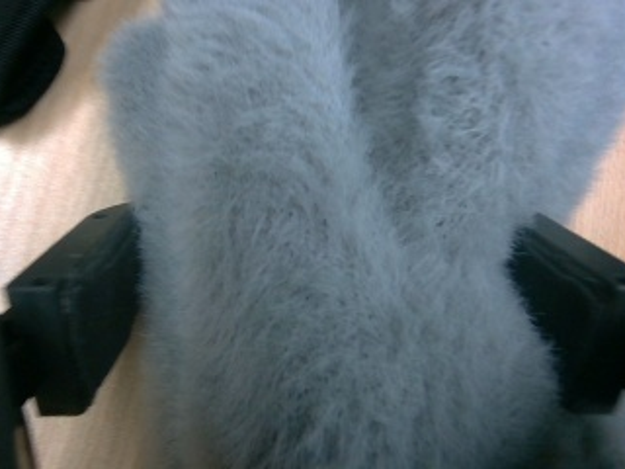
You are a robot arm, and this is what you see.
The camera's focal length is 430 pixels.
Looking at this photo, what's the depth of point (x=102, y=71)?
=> about 100 mm
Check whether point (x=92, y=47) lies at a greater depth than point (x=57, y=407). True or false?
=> true
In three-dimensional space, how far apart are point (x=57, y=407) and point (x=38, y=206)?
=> about 51 mm
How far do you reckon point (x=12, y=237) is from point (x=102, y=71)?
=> about 45 mm
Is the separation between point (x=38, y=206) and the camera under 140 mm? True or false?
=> true
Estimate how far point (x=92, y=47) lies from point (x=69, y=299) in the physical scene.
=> about 71 mm
